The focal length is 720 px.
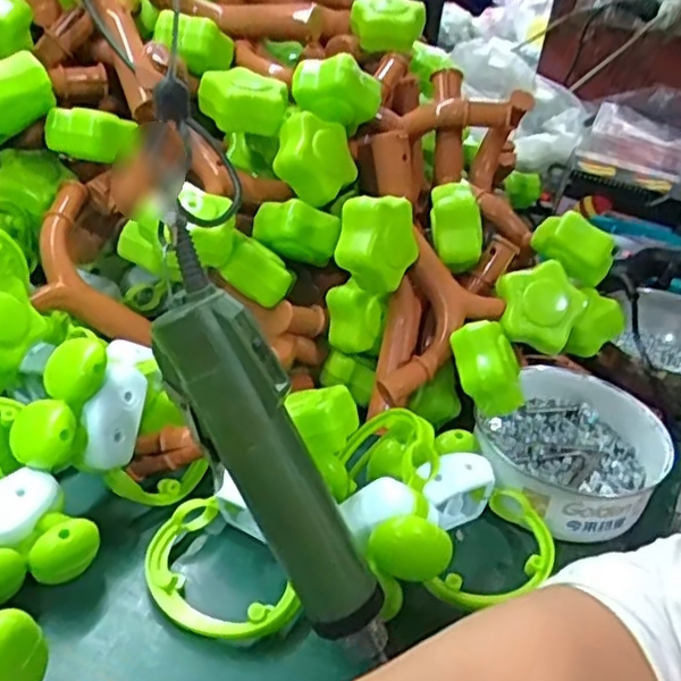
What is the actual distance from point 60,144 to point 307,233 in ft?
0.648

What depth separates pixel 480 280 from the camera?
56.4cm

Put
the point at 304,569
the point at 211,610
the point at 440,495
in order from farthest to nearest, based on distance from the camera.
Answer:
the point at 440,495 > the point at 211,610 > the point at 304,569

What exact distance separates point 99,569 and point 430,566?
0.211m

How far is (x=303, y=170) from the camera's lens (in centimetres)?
53.4

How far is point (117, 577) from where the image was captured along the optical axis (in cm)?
46.2

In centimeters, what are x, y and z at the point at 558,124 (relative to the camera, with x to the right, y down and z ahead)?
(27.2, -26.9, 89.9)

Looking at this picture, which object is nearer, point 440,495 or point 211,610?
point 211,610

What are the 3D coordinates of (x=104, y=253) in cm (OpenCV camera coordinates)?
(-20.6, -7.6, 63.1)

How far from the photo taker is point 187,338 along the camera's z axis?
1.120 feet

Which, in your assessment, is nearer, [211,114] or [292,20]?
[211,114]

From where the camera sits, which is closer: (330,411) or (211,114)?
(330,411)

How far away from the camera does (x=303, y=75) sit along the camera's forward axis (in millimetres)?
538

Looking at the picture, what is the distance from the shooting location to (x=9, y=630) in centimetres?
35.8

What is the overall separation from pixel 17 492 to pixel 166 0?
0.391 m

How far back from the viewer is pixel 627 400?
1.862 feet

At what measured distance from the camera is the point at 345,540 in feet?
1.233

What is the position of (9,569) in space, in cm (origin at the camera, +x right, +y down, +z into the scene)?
(-18.6, 12.8, 40.5)

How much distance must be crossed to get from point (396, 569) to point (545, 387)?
0.238m

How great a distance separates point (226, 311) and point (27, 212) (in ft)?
1.050

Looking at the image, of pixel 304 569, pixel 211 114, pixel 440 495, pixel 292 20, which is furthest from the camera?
pixel 292 20

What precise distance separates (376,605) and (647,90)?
733 mm

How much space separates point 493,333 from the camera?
0.521 meters
